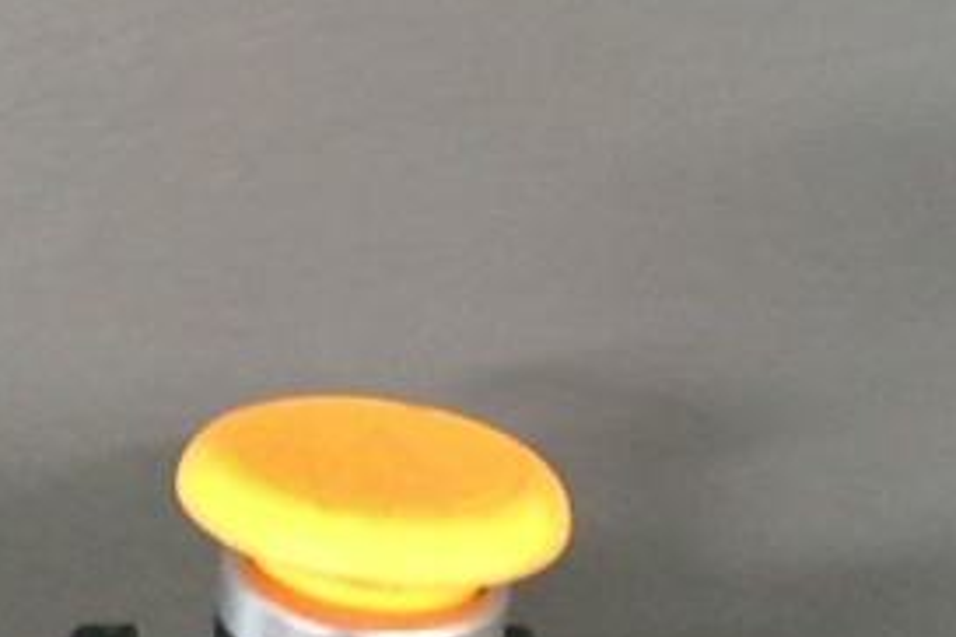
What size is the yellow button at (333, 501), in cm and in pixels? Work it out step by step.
True span: about 3.9 cm
Endpoints: (179, 488), (570, 521)
Span in the image = sqrt((570 - 179)^2 + (521 - 488)^2) = 392 px
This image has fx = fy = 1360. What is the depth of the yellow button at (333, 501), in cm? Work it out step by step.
Distance = focal length * true span / span in the image = 1360 * 3.9 / 392 = 13.5 cm
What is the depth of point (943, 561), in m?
0.195
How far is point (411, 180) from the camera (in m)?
0.194
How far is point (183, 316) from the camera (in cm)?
19.9
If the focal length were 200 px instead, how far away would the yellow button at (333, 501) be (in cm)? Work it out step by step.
Distance = focal length * true span / span in the image = 200 * 3.9 / 392 = 2.0 cm
